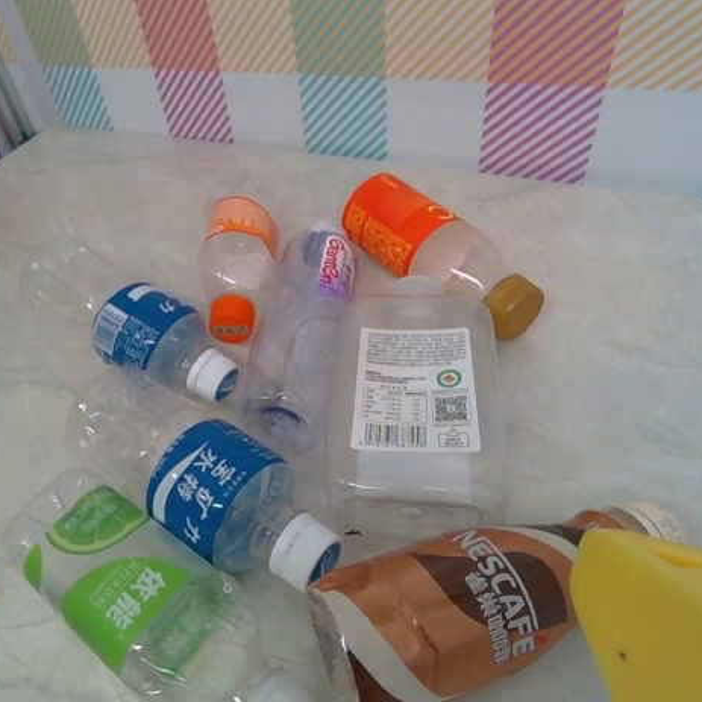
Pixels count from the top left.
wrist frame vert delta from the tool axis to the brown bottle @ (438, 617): down 11.6 centimeters
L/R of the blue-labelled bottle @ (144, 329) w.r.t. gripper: left
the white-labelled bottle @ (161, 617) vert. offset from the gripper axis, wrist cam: down 13.3 centimeters
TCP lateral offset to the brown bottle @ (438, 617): right 6.3 centimeters
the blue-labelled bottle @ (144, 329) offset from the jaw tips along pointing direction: 26.4 centimeters
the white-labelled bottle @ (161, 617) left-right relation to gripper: left
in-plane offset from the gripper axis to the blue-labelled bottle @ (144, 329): left 7.6 centimeters / down 8.4 centimeters
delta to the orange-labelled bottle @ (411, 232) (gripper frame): right 9.5 centimeters / down 3.9 centimeters / forward 32.0 centimeters
